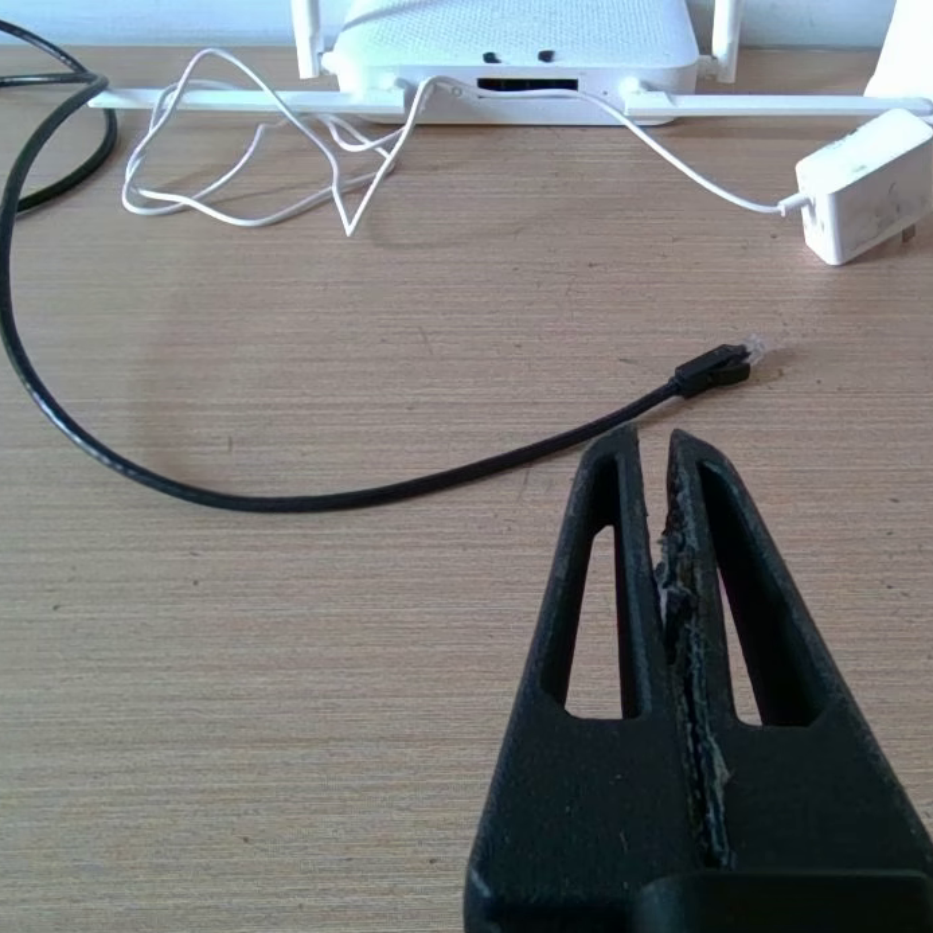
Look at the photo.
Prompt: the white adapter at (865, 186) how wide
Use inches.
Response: 2.6 in

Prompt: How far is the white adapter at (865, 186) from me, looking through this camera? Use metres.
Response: 0.406 m

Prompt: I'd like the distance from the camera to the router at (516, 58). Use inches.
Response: 19.7 in

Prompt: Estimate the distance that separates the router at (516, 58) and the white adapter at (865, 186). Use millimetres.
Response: 221 mm

